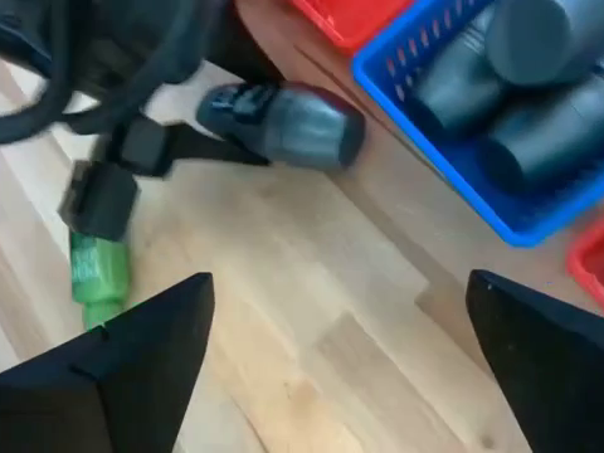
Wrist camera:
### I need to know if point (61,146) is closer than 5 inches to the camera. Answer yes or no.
no

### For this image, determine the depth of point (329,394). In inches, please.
Maybe 8.9 inches.

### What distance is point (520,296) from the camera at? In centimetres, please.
8.6 centimetres or so.

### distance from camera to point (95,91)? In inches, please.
Looks like 7.2 inches.

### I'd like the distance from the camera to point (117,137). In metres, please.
About 0.201 metres from the camera.

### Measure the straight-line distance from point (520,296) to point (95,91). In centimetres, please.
Roughly 18.6 centimetres.

